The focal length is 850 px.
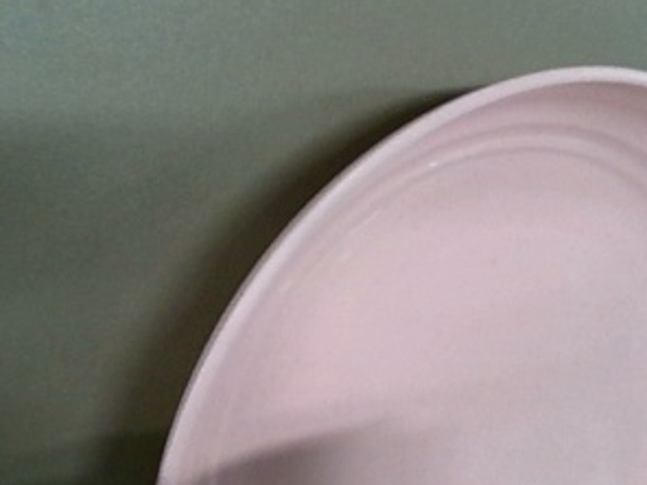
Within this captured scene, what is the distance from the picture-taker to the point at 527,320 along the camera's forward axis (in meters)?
0.215

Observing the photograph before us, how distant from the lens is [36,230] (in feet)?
0.515

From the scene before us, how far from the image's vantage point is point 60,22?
0.495 ft

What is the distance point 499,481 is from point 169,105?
0.129 m

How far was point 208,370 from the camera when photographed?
0.151 m

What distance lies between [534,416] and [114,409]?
0.360 feet

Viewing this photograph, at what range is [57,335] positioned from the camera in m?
0.163

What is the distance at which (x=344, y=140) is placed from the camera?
0.602 ft

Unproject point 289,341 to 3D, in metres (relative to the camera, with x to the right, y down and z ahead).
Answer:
(-0.007, 0.021, 0.182)

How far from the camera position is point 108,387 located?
170 millimetres

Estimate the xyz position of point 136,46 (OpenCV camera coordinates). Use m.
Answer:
(-0.036, -0.037, 0.158)

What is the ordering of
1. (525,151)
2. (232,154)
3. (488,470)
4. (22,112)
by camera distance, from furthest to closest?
(488,470) > (525,151) > (232,154) > (22,112)

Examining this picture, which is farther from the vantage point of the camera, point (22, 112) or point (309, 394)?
point (309, 394)

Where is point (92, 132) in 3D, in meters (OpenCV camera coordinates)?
(-0.044, -0.021, 0.158)

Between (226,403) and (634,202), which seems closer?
(226,403)

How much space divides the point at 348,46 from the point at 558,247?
77 mm

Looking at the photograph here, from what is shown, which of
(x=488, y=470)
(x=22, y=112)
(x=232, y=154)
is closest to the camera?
(x=22, y=112)

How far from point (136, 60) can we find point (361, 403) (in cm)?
9.2

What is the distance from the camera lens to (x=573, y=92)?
7.32 inches

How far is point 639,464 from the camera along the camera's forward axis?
245mm

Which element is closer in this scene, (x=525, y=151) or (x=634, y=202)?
(x=525, y=151)

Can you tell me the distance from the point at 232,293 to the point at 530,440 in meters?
0.094

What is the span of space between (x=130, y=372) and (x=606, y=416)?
134 mm
